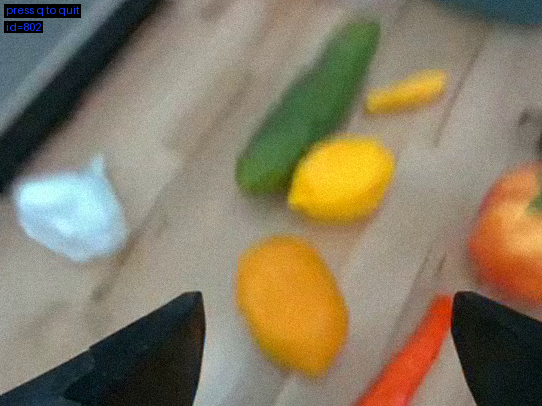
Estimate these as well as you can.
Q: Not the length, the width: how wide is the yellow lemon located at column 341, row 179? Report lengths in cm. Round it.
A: 6cm
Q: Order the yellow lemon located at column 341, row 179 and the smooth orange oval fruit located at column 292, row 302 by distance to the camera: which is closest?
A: The smooth orange oval fruit
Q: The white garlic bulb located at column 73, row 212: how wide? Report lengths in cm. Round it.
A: 6cm
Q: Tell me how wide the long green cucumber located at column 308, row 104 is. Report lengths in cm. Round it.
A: 4cm
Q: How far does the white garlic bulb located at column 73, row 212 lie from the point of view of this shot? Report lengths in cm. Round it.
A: 25cm
